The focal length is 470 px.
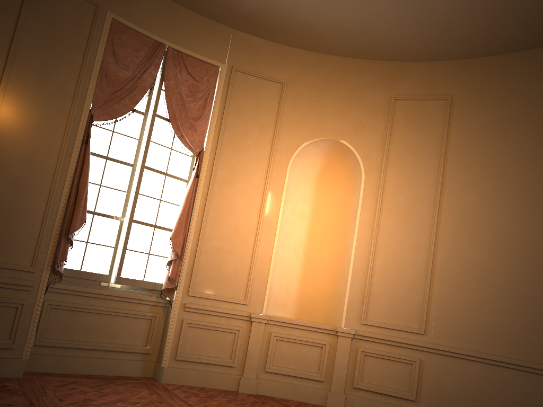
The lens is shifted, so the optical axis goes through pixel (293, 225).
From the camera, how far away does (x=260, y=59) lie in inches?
232

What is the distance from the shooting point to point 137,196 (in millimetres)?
5196

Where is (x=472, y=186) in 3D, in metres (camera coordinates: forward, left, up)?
(5.27, -2.01, 0.44)

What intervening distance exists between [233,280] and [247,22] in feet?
10.1

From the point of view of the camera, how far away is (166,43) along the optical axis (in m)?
5.37

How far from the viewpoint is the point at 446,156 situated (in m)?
5.49

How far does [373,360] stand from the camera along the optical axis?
17.4 ft

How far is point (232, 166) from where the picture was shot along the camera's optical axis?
564 cm

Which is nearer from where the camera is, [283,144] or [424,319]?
[424,319]

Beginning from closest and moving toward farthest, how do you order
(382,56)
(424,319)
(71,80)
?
(71,80) < (424,319) < (382,56)

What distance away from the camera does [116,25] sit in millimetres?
5030

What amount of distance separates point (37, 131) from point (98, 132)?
0.75 m

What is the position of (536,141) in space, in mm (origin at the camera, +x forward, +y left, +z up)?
(4980, -2575, 890)

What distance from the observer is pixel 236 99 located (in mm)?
5735

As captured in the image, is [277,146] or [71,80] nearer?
[71,80]

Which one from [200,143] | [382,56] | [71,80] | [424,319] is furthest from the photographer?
[382,56]

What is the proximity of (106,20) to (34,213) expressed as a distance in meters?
2.16

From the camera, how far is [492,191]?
515 centimetres

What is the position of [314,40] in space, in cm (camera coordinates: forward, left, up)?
(577, -26, 228)

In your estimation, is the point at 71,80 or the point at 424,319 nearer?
the point at 71,80

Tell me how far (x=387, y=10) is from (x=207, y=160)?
2.58 m

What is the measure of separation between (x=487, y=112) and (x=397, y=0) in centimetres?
163

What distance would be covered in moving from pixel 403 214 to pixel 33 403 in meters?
4.10
